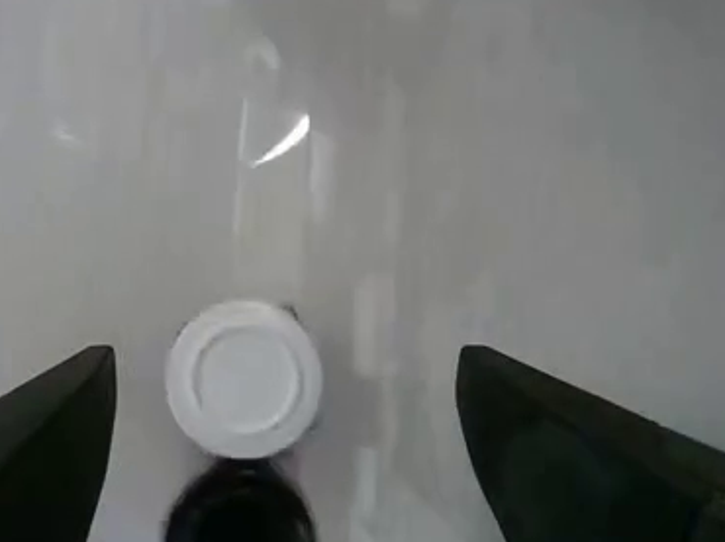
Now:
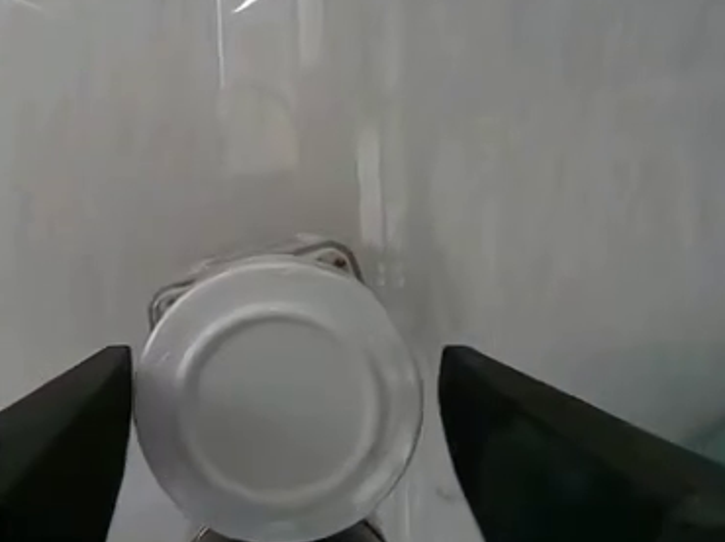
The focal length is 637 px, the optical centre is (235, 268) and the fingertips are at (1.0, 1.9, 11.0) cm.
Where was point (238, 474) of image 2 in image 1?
[220, 412]
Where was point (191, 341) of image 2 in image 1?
[196, 341]
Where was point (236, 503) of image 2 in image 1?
[218, 427]
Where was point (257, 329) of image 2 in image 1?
[232, 337]
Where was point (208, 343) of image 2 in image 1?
[207, 344]
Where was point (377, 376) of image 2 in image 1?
[298, 366]
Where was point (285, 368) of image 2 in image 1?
[247, 359]
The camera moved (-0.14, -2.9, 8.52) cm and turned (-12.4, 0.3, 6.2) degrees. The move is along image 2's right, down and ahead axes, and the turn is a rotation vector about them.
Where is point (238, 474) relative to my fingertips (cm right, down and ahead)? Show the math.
Match in image 1: (220, 412)
Lens distortion: small
With the camera's turn undone = (220, 412) rotated by (12.4, -0.3, -6.2) degrees = (225, 273)
Disparity in y = 273 - 474 = -201 px
Pixels from centre = 273 - 268 = 5 px
Depth = (focal length × move down - pixels from centre × move ahead) / disparity = (637 × (-2.9) - 5 × 8.52) / (-201) = (-1847.3 - 42.6) / (-201) = -1889.9 / (-201) = 9.4 cm
Right of the camera = (x - centre x) × depth / focal length = (238 - 235) × 9.4 / 637 = 0.0 cm
Down from the camera = (y - centre y) × depth / focal length = (474 - 268) × 9.4 / 637 = 3.0 cm
Offset = (right, down, depth) - fingertips = (0.0, 3.0, 9.4) - (1.0, 1.9, 11.0) = (-1.0, 1.1, -1.6) cm
Would the fingertips close on that exact spot? yes
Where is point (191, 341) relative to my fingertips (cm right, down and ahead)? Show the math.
Match in image 1: (196, 341)
Lens distortion: small
With the camera's turn undone = (196, 341) rotated by (12.4, -0.3, -6.2) degrees = (193, 207)
Disparity in y = 207 - 341 = -134 px
Pixels from centre = 207 - 268 = -61 px
Depth = (focal length × move down - pixels from centre × move ahead) / disparity = (637 × (-2.9) - (-61) × 8.52) / (-134) = (-1847.3 - (-519.72)) / (-134) = -1327.58 / (-134) = 9.9 cm
Right of the camera = (x - centre x) × depth / focal length = (191 - 235) × 9.9 / 637 = -0.7 cm
Down from the camera = (y - centre y) × depth / focal length = (341 - 268) × 9.9 / 637 = 1.1 cm
Offset = (right, down, depth) - fingertips = (-0.7, 1.1, 9.9) - (1.0, 1.9, 11.0) = (-1.7, -0.8, -1.1) cm
Would the fingertips close on that exact spot? maybe
